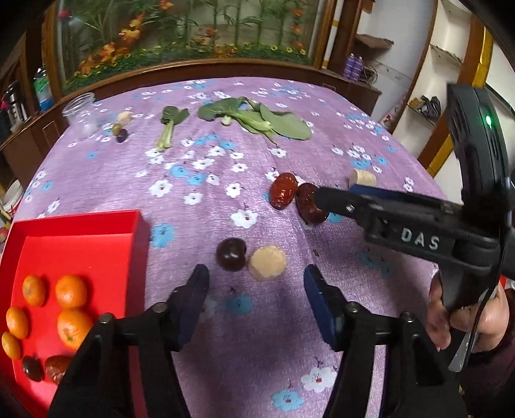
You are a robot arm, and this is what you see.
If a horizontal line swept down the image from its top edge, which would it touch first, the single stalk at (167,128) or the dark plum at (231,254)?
The single stalk.

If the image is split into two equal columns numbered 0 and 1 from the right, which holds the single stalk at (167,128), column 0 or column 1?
Column 1.

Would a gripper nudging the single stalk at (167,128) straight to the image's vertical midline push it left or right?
Right.

